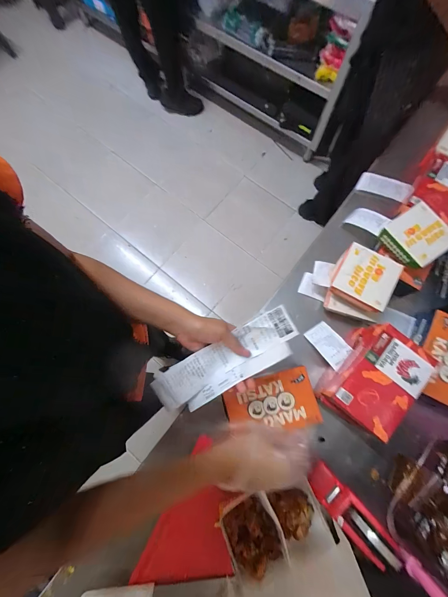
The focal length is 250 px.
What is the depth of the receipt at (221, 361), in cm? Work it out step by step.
Opposite edges: (160, 401), (293, 323)
Real size ≈ 24.7 cm
Size in pixels = sqrt((293 - 160)^2 + (401 - 323)^2) = 154 px
Distance from the camera = focal length * real size / size in pixels = 250 * 24.7 / 154 = 40.1 cm
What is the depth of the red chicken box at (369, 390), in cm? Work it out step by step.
Opposite edges: (404, 335), (348, 418)
Real size ≈ 18.8 cm
Size in pixels = sqrt((404 - 348)^2 + (418 - 335)^2) = 100 px
Distance from the camera = focal length * real size / size in pixels = 250 * 18.8 / 100 = 47.0 cm
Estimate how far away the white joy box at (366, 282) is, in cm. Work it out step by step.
Opposite edges: (335, 266), (393, 292)
Real size ≈ 13.4 cm
Size in pixels = sqrt((393 - 335)^2 + (292 - 266)^2) = 64 px
Distance from the camera = focal length * real size / size in pixels = 250 * 13.4 / 64 = 52.3 cm
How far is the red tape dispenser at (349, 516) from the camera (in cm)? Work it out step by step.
Opposite edges: (310, 472), (400, 570)
Real size ≈ 23.9 cm
Size in pixels = sqrt((400 - 310)^2 + (570 - 472)^2) = 133 px
Distance from the camera = focal length * real size / size in pixels = 250 * 23.9 / 133 = 44.9 cm
